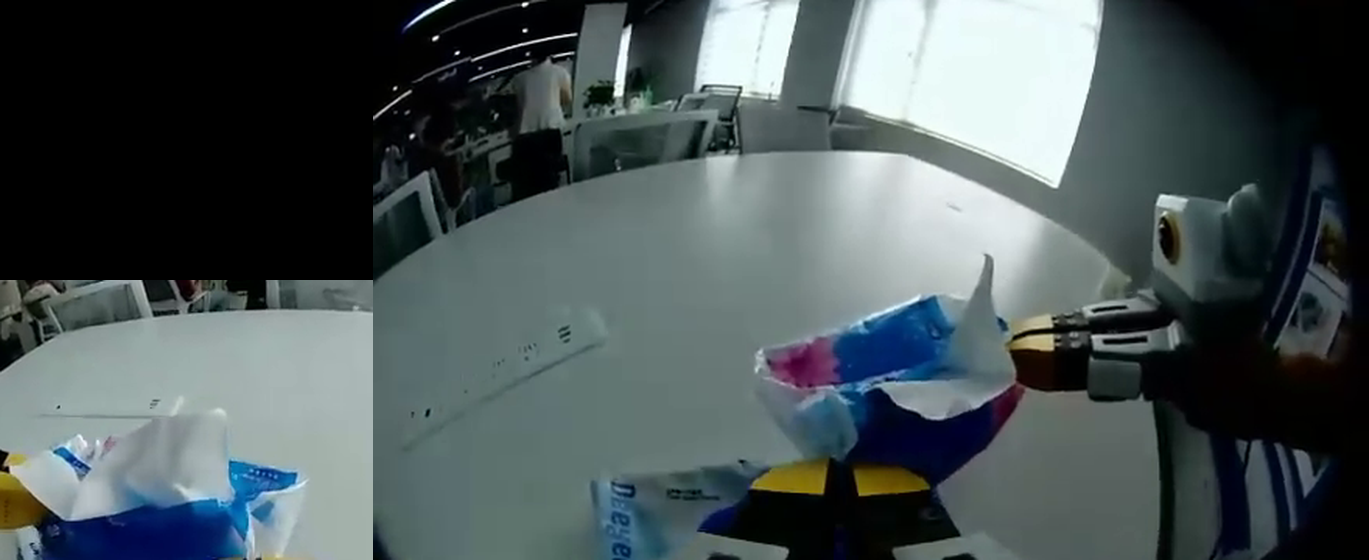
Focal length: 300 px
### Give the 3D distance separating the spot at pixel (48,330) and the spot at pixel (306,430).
They're about 320.5 cm apart.

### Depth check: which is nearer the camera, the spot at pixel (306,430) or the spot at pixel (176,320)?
The spot at pixel (306,430) is closer to the camera.

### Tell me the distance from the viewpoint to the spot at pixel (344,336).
Its depth is about 62.7 cm.

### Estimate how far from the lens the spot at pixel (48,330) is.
I'd estimate 291.4 cm.

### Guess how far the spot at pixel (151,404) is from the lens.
Somewhere near 48.2 cm.

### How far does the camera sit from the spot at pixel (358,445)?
31.5 cm, roughly.

